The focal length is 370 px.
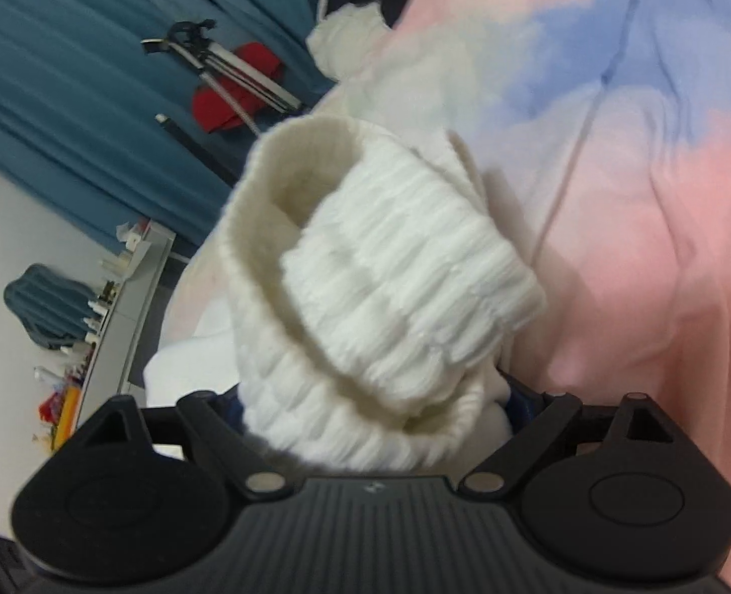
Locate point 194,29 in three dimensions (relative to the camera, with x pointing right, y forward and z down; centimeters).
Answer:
(-56.1, 89.2, -85.5)

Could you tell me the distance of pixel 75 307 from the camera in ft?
5.108

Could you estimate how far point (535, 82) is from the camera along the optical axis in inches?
8.18

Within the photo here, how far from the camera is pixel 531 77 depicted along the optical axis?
0.212 metres

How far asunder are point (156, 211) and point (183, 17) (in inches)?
41.43

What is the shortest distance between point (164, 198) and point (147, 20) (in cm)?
94.8

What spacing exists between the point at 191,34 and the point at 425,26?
1003 millimetres

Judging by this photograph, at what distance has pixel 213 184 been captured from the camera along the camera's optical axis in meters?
1.730

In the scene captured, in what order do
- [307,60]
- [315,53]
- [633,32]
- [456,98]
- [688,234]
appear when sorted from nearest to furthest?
[688,234] → [633,32] → [456,98] → [315,53] → [307,60]

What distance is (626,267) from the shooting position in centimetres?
13.0

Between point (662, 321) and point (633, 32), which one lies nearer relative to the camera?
point (662, 321)

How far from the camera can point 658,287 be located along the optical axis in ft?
0.385

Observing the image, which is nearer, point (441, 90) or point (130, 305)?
point (441, 90)

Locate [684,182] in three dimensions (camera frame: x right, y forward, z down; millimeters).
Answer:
(144, 118, -51)

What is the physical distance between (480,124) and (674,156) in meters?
0.140

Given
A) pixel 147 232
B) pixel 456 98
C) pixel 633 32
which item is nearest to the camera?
pixel 633 32

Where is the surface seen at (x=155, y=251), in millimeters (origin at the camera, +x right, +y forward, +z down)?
(-1065, 1682, -224)

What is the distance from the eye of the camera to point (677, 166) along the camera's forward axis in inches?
4.80

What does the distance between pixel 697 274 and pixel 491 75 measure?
8.64 inches

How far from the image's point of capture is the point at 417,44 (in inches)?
13.82

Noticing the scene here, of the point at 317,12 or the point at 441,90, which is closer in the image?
the point at 441,90

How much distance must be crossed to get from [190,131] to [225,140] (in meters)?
0.187

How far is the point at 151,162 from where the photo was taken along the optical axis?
158.7cm
